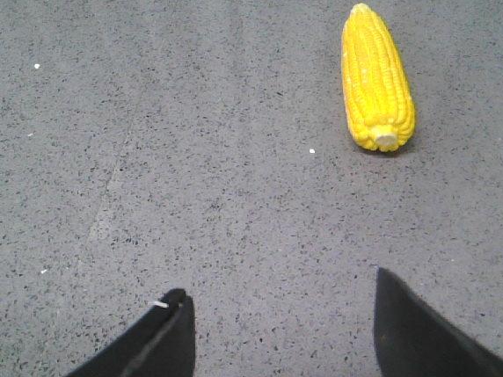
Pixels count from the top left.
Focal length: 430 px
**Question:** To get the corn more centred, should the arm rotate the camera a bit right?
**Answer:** yes

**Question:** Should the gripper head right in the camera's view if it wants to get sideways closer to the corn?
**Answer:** yes

